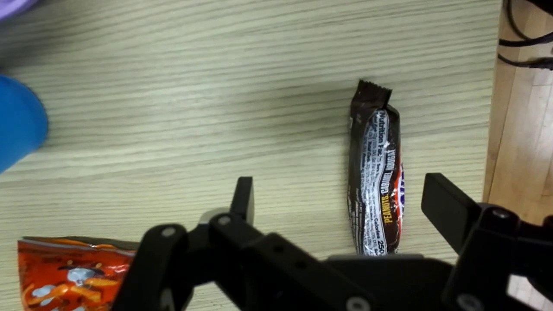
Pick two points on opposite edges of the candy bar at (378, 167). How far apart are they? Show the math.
Actual size ≈ 3.4 cm
Endpoints: (348, 167), (403, 168)
Size in the image = √((403 − 348)² + (168 − 167)²) = 55 px
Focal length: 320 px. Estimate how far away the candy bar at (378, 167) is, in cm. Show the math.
Depth = focal length × actual size / size in the image = 320 × 3.4 / 55 = 19.8 cm
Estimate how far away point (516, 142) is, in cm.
98.4
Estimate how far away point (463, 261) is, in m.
0.087
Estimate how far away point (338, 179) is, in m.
0.231
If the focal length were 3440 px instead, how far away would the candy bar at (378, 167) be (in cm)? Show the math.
Depth = focal length × actual size / size in the image = 3440 × 3.4 / 55 = 212.7 cm
